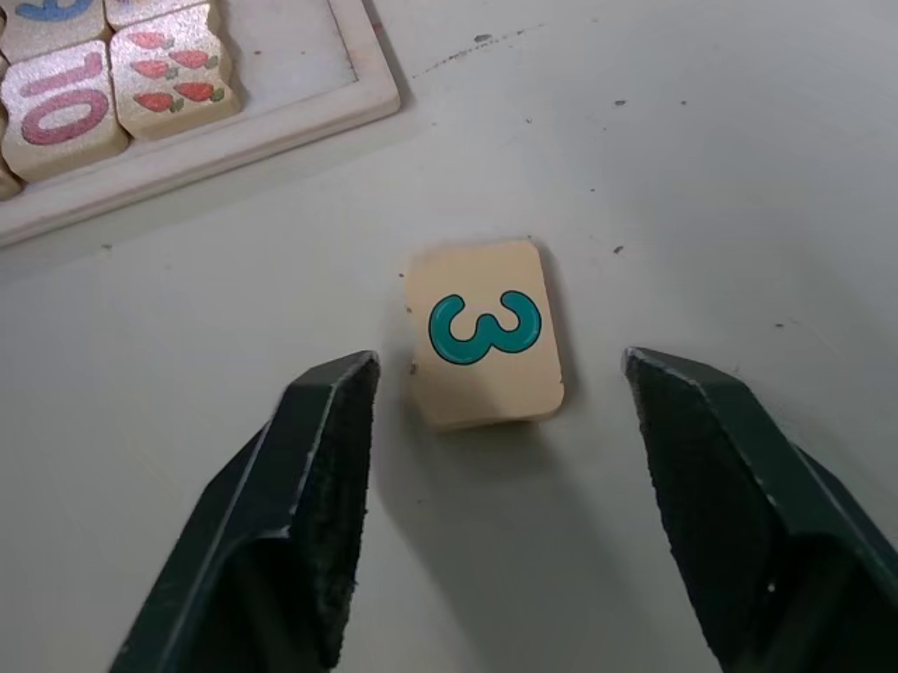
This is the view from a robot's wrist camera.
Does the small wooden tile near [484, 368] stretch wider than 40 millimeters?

no

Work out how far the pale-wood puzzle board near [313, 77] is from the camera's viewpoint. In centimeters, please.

Close to 14 centimeters.

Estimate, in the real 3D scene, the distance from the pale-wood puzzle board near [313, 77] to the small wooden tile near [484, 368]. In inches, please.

I get 3 inches.

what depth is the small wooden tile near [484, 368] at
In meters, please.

Approximately 0.10 meters.

